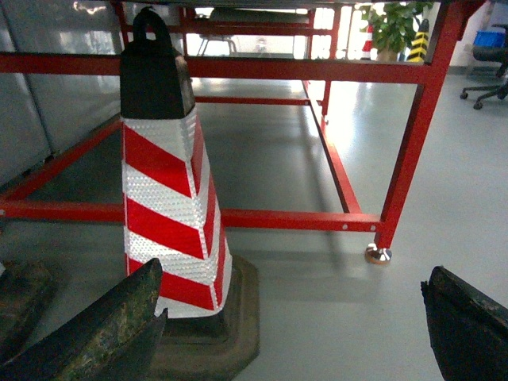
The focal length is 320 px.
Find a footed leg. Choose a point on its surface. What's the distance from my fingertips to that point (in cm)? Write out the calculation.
Where the fingertips would meet: at (288, 268), depth ≈ 10.1 cm
Footed leg: at (378, 255), depth ≈ 92.4 cm
Forward = object depth - fingertip depth = 92.4 - 10.1 = 82.3 cm
Right of the fingertips ≈ 33.5 cm
Down from the fingertips ≈ 14.7 cm
Total distance = √(forward² + right² + down²) = √(82.3² + 33.5² + 14.7²) = 90.1 cm
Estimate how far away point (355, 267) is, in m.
0.917
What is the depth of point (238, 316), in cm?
72.9
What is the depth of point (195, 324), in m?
0.657
